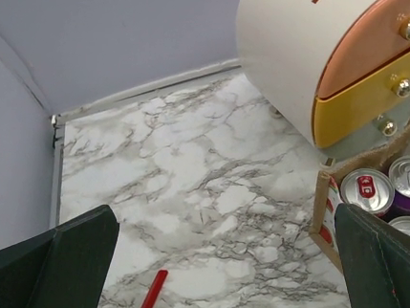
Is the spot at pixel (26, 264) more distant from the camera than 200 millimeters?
No.
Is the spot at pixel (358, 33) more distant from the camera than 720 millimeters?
No.
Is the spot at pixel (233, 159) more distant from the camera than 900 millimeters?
No.
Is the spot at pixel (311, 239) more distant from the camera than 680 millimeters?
No.
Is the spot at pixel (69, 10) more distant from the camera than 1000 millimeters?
No.
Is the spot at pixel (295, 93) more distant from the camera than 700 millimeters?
No.
